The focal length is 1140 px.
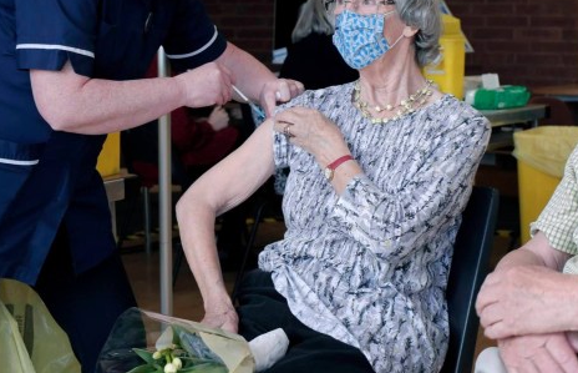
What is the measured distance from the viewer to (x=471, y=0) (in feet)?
22.7

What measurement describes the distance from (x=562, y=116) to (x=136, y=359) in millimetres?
3547

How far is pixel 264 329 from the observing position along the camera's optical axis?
189 centimetres

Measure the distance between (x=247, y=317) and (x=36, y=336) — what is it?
1.69 feet

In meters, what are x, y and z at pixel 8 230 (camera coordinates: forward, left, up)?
(1.93, 0.47, -0.07)

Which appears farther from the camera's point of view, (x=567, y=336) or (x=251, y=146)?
(x=251, y=146)

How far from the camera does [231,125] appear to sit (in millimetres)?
5222

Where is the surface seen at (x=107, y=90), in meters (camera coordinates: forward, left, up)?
(1.87, 0.30, 0.16)

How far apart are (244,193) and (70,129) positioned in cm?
34

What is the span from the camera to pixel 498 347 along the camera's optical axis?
1.58m

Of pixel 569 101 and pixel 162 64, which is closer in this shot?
pixel 162 64

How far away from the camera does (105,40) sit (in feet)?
6.43

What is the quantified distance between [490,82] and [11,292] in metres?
3.13

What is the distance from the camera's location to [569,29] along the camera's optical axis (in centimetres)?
669

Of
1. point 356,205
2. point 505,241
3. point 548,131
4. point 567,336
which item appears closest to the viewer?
point 567,336

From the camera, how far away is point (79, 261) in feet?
6.70

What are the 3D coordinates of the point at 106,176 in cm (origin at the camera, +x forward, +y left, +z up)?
(262, 42, 2)

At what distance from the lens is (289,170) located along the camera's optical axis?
2.02 meters

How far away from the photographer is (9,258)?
6.36 ft

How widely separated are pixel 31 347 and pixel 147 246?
10.0ft

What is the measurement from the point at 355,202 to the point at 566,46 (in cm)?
528

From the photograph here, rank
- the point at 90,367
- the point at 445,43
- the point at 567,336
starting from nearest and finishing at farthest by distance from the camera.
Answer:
the point at 567,336 → the point at 90,367 → the point at 445,43

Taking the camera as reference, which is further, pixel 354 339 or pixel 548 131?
pixel 548 131
